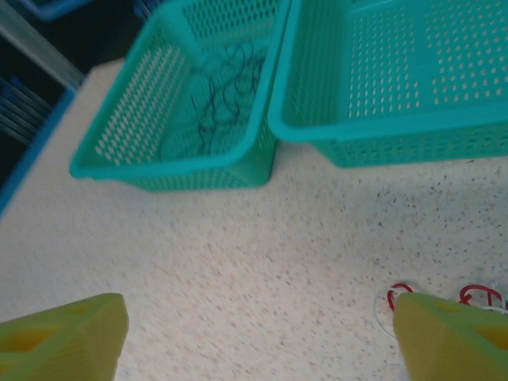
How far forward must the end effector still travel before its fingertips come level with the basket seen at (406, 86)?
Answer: 305 millimetres
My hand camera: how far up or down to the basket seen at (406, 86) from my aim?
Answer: Up 26 millimetres
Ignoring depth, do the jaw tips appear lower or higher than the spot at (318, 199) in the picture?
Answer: Lower
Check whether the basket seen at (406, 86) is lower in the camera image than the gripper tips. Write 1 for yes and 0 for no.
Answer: 0
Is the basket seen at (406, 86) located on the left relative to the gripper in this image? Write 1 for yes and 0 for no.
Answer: 0
